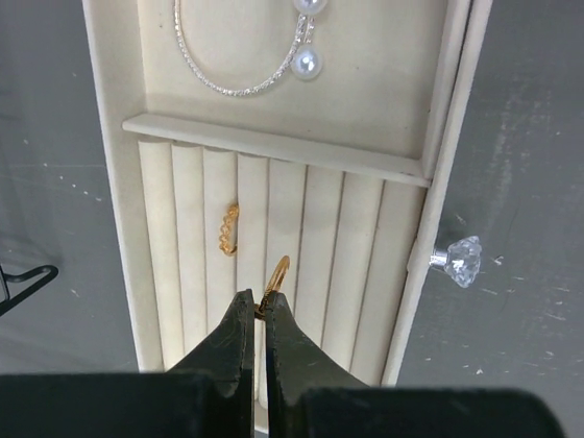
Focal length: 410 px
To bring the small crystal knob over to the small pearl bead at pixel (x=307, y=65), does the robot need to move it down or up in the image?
up
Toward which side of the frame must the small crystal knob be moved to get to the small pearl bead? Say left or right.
left
